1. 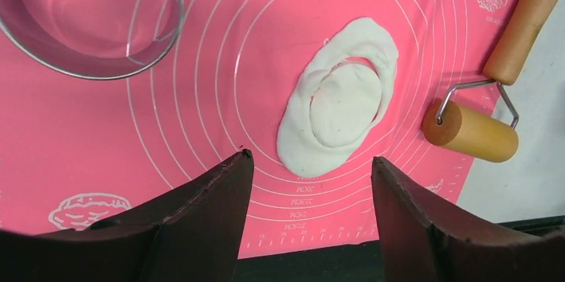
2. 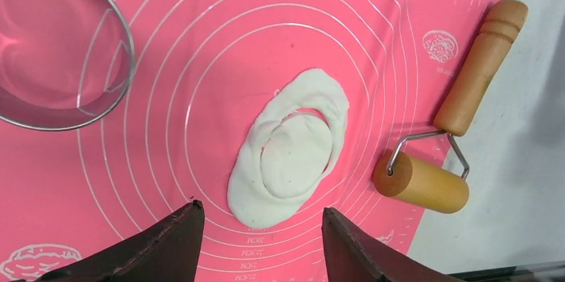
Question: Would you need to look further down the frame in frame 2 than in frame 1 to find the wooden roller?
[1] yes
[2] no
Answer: [1] yes

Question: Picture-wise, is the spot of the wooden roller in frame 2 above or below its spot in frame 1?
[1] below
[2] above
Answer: [1] below

